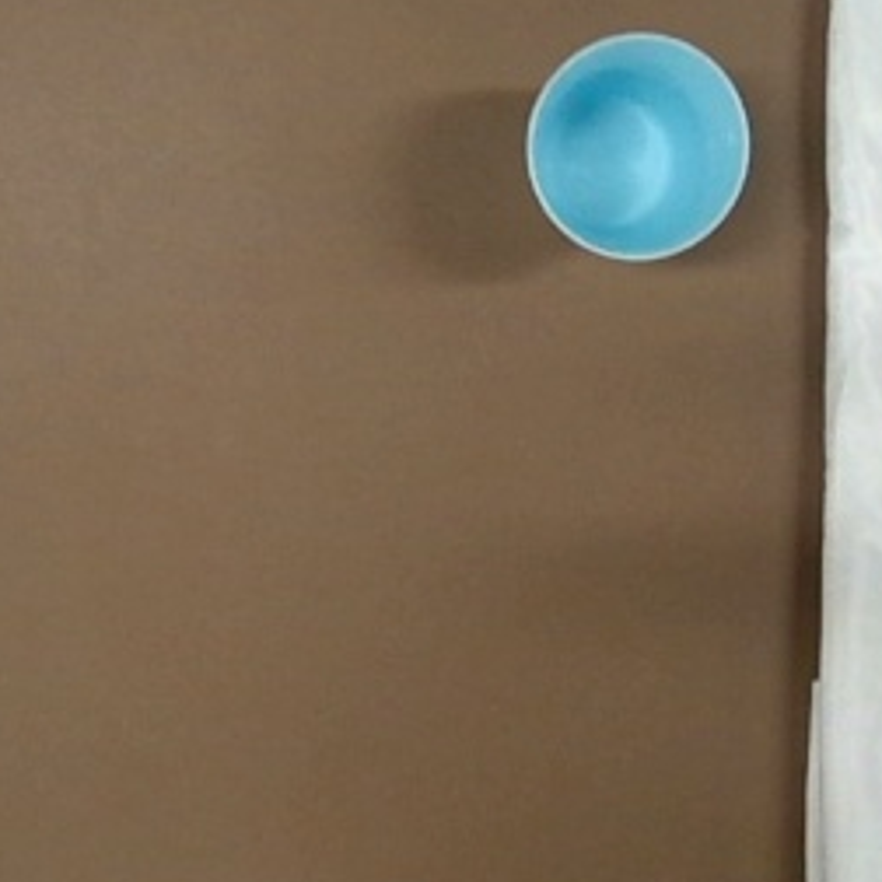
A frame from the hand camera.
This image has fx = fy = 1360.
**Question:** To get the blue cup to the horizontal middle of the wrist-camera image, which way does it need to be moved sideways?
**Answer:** left

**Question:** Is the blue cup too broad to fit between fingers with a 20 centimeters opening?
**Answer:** nope

